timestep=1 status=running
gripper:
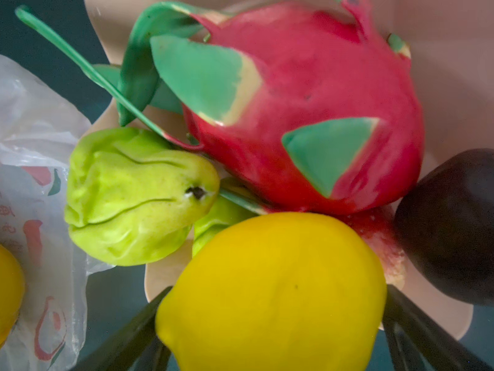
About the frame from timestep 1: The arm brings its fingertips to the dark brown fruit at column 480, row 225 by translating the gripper 2.8 in right, 1.6 in up and 0.0 in forward.
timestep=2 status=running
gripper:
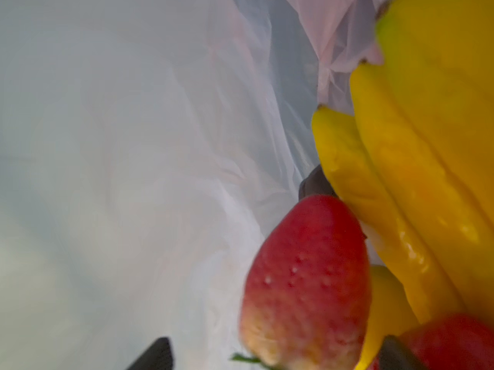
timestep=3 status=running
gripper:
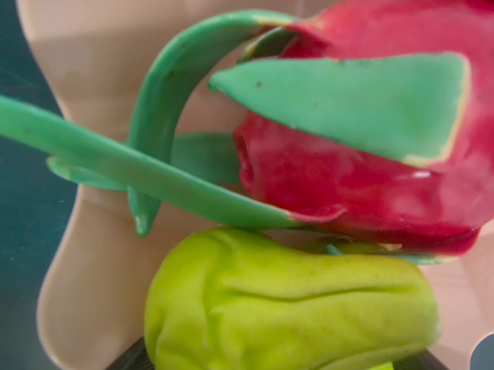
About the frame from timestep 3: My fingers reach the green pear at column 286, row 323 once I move 0.0 in right, 1.3 in up and 0.5 in back.
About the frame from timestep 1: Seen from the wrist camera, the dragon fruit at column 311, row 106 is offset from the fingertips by 0.3 in right.
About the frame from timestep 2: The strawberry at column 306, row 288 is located 1.0 in from the end effector's fingertips.
